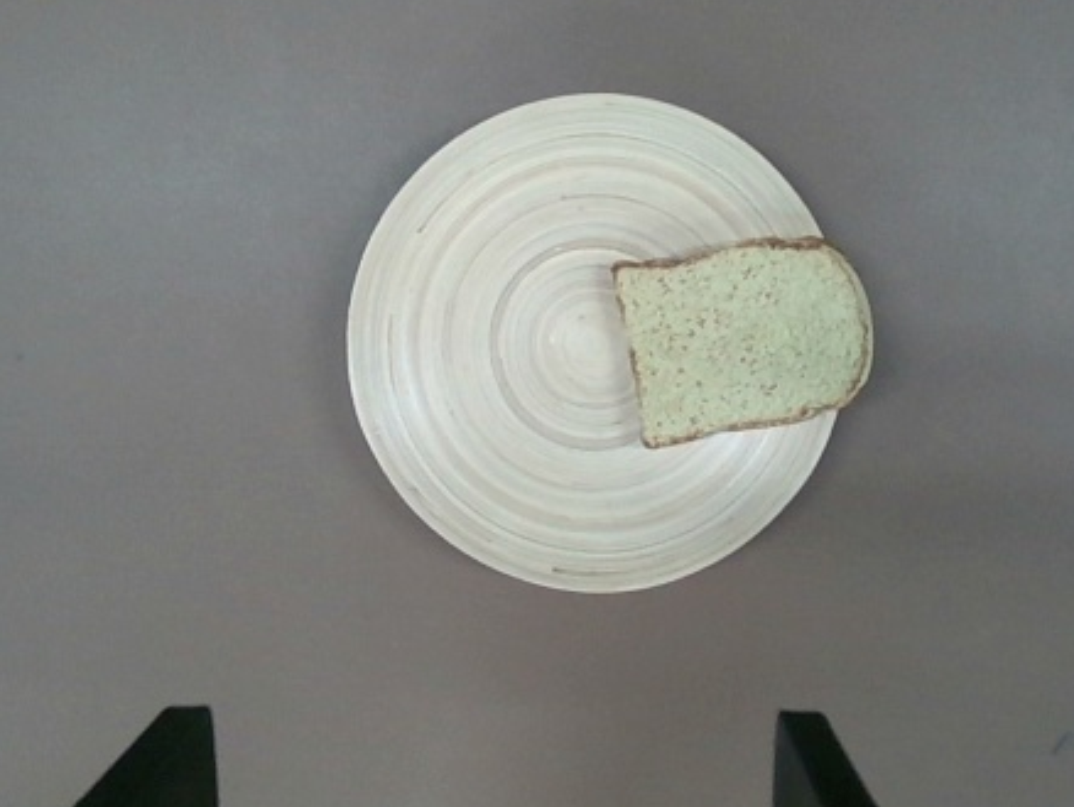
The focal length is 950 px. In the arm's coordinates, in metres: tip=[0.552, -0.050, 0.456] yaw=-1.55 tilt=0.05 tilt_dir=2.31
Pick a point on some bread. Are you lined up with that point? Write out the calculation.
Bread: at (751, 334)
Where the gripper would land: (567, 417)
Error right in the image ~ 0.112 m
Error up in the image ~ 0.053 m
Image right, in the arm's axes = (cos(yaw), sin(yaw)) = (cos(-1.55), sin(-1.55)) = (0.021, -1.000)
Image up, in the arm's axes = (-sin(yaw), cos(yaw)) = (1.000, 0.021)
Move = error right * image right + error up * image up = 0.112 * (0.021, -1.000) + 0.053 * (1.000, 0.021) = (0.055, -0.111) m
New position = tip + move = (0.552, -0.050) + (0.055, -0.111) = (0.607, -0.161) m
Distance to move = sqrt(0.055**2 + (-0.111)**2) = 0.124 m
Lined up (within 0.02 m)? 0.124 >= 0.02, so no
